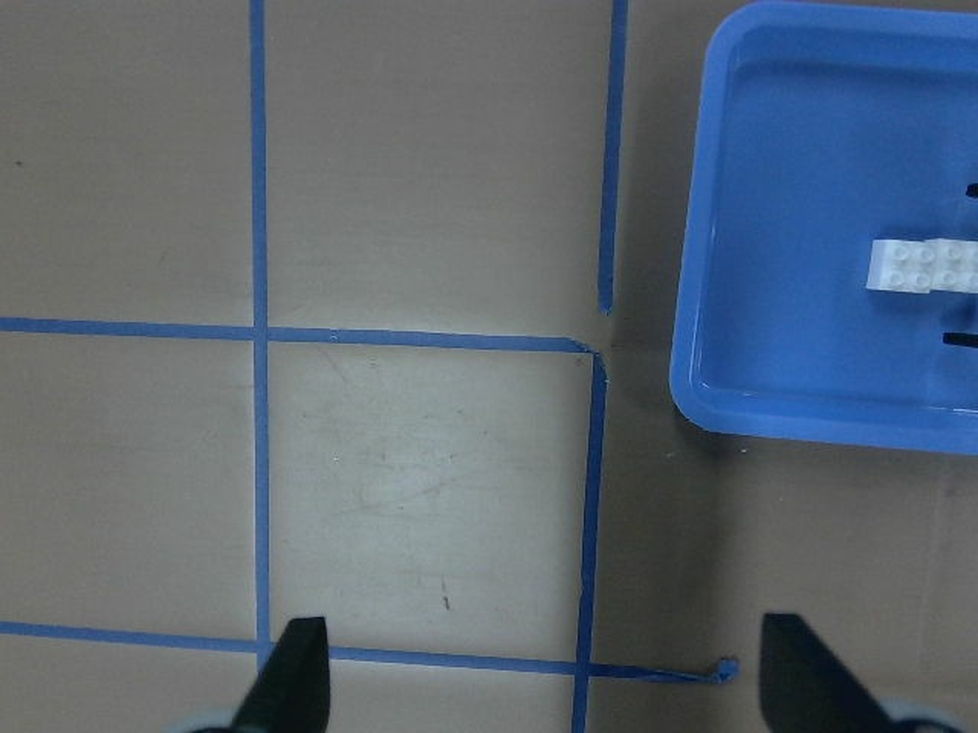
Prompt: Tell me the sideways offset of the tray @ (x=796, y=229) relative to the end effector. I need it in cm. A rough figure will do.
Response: 19 cm right

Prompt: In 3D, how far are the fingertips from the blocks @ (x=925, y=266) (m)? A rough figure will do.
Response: 0.41 m

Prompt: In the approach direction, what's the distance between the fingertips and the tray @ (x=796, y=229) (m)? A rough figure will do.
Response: 0.33 m

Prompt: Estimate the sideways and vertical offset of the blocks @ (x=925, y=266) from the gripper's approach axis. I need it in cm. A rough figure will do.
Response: 26 cm right, 9 cm up

